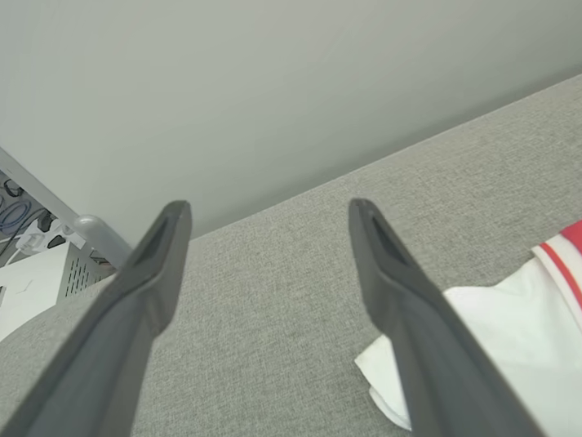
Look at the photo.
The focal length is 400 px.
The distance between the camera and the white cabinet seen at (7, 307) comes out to 61 centimeters.
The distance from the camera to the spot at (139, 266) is 8 centimeters.
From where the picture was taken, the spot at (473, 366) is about 7 centimeters away.
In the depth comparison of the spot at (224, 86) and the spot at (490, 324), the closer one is the spot at (490, 324).
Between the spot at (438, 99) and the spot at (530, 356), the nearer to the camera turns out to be the spot at (530, 356).
